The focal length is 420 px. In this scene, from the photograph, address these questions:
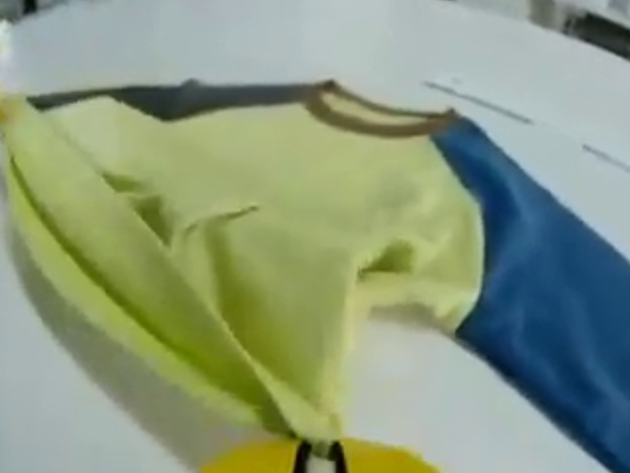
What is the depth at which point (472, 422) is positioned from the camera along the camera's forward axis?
0.494 feet

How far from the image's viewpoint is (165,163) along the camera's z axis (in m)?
0.271

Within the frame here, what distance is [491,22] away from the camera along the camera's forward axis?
0.726 metres

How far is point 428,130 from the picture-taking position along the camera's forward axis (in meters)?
0.322

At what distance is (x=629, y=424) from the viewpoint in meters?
0.137

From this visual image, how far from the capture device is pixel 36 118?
26.0 cm

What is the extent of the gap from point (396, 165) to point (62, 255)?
21.7 centimetres

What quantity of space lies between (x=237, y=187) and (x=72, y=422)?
0.163 metres

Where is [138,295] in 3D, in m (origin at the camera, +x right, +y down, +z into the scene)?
(-0.073, 0.024, 0.162)

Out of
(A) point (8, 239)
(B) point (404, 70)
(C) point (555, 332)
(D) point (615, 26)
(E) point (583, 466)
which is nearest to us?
(E) point (583, 466)

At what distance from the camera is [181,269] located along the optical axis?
6.46 inches

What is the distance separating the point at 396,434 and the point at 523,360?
0.068 metres

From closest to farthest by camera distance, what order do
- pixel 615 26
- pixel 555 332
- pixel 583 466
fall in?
pixel 583 466
pixel 555 332
pixel 615 26

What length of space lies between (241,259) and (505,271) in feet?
0.441

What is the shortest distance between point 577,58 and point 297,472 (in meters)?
0.781

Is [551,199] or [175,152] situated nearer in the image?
[551,199]

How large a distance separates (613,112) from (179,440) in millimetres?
556

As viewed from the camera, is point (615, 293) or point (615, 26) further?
point (615, 26)

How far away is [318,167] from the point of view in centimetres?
28.3

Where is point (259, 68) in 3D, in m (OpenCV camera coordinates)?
(-0.063, -0.190, 0.447)

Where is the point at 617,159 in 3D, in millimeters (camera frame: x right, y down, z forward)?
(283, -76, 319)

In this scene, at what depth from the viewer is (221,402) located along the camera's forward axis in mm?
140

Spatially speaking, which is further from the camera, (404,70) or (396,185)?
(404,70)
